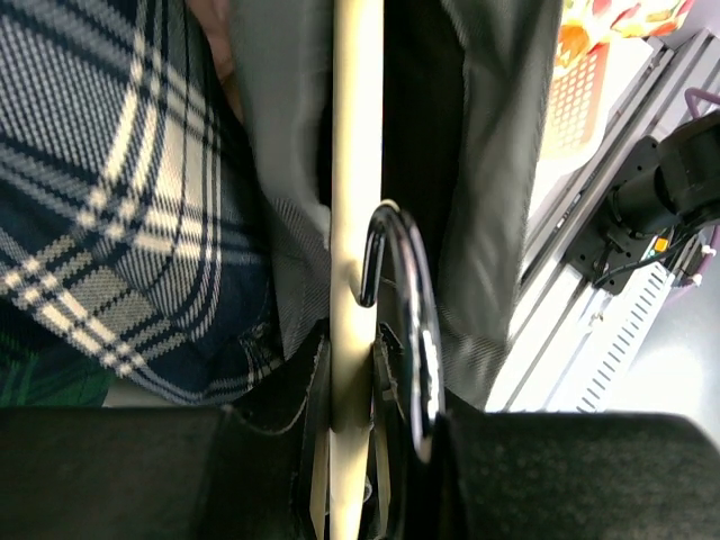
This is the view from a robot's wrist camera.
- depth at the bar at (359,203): 104 mm.
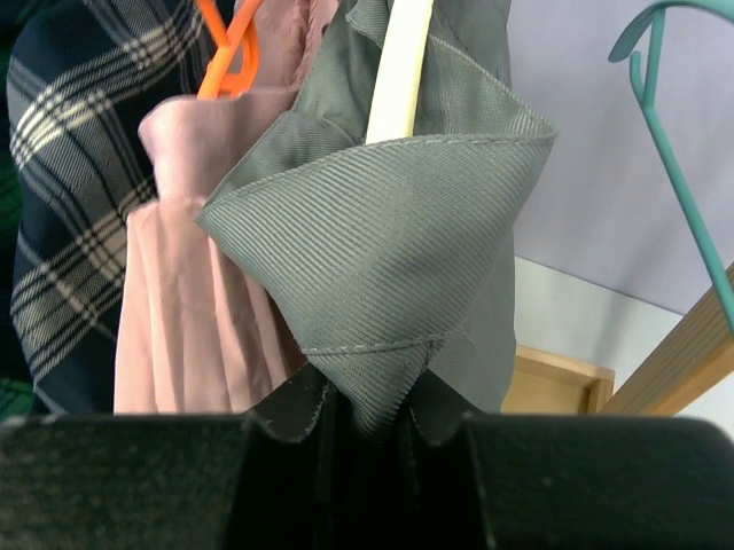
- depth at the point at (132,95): 237 mm.
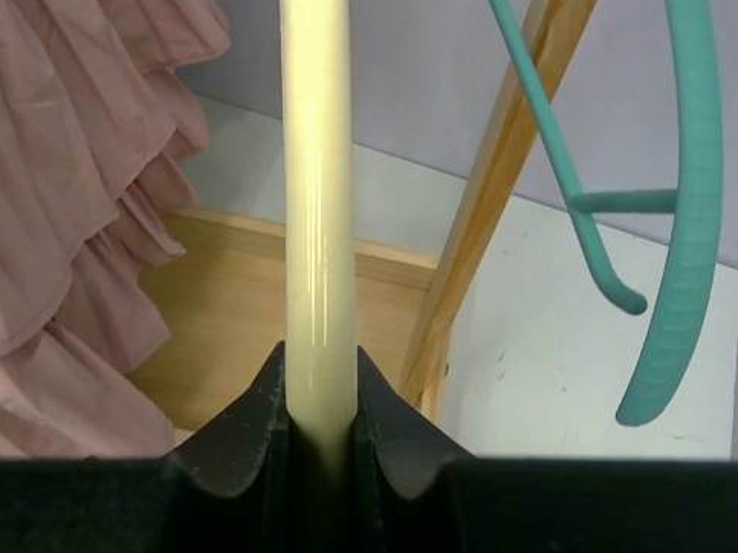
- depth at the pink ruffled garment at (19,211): 257 mm.
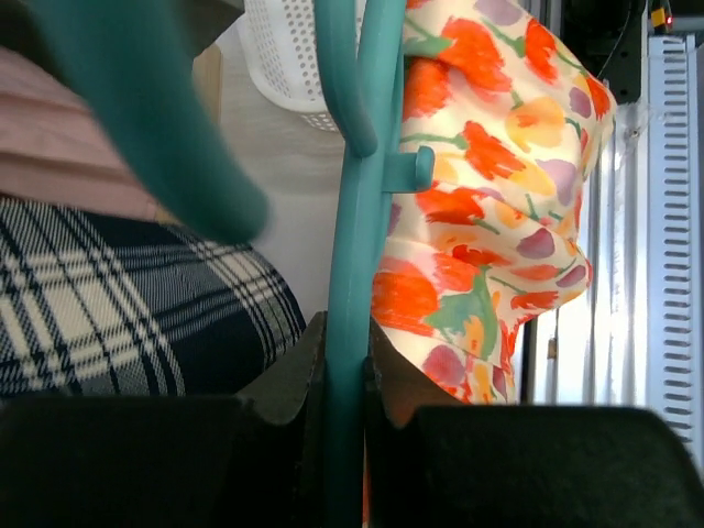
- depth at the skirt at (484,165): 183 mm.
